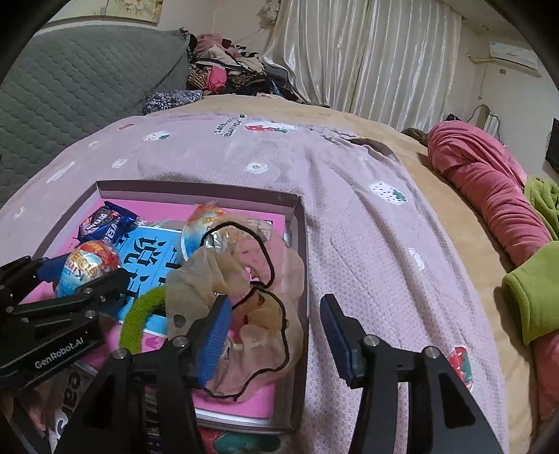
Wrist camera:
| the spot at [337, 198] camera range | 28.8 centimeters |
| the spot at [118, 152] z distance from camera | 34.7 centimeters |
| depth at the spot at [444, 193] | 43.7 centimeters |
